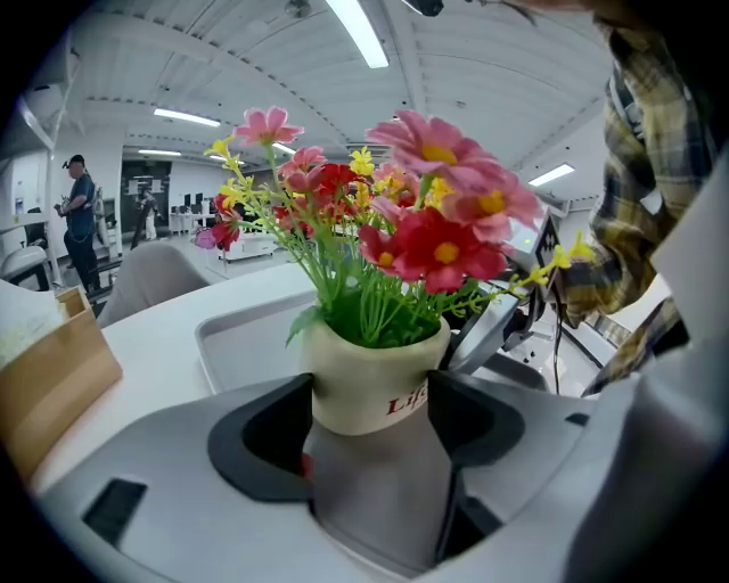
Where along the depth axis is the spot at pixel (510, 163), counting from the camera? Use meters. 2.444 m
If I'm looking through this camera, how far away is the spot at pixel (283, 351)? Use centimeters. 21.3 cm
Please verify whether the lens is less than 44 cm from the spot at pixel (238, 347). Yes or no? yes
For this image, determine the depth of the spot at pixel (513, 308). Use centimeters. 13.1 cm
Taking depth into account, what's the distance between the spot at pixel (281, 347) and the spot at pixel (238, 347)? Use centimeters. 6.2 cm
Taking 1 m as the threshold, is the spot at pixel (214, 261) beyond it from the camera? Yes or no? yes
